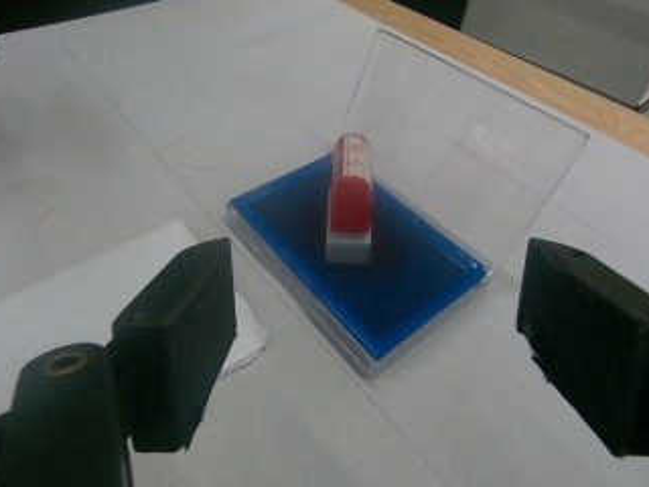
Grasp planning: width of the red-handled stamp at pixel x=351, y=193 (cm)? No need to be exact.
2
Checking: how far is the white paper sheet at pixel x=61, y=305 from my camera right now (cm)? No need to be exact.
23
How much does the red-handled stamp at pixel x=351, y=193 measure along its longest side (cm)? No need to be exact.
7
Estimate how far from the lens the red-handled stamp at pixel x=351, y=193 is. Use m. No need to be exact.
0.21
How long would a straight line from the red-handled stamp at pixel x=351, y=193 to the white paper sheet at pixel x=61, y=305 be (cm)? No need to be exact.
16
